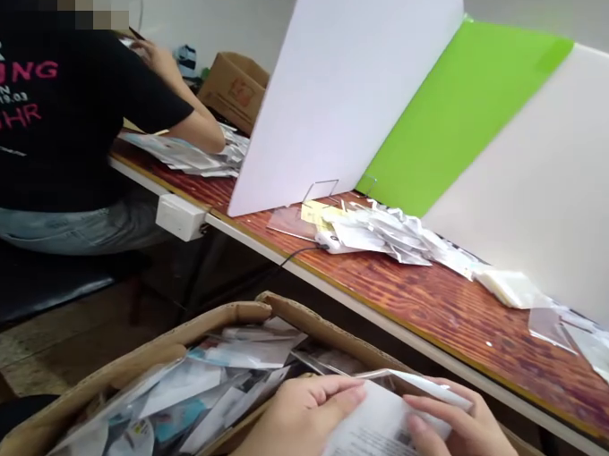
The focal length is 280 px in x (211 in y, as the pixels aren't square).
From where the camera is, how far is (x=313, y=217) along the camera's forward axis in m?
0.681

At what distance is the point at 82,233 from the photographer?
0.629 meters

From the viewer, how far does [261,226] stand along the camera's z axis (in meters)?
0.552

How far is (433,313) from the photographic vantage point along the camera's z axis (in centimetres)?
46.5

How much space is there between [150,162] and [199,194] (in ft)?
0.482

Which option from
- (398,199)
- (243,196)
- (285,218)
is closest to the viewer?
(243,196)

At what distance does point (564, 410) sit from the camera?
340mm

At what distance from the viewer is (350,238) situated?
0.535 metres

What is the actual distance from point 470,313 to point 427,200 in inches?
18.99

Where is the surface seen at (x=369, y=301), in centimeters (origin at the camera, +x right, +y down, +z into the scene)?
(11.1, 16.4, 45.0)

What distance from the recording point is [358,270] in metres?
0.526

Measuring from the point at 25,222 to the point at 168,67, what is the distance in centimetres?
52.2

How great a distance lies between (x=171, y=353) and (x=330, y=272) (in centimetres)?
28.2

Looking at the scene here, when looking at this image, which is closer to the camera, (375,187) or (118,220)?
(118,220)

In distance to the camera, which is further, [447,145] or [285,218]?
[447,145]

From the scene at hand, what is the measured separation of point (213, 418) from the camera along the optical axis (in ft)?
1.002

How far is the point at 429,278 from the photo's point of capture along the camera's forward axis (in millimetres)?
596

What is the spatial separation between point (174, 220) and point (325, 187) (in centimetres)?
39.5

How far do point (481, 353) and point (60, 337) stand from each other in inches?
47.63

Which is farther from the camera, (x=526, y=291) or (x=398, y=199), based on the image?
(x=398, y=199)

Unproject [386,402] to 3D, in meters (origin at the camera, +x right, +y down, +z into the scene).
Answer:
(0.069, 0.196, 0.209)

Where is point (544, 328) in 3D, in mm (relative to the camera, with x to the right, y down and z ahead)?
(550, 304, 558)

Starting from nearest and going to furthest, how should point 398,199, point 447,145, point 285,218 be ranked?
point 285,218, point 447,145, point 398,199
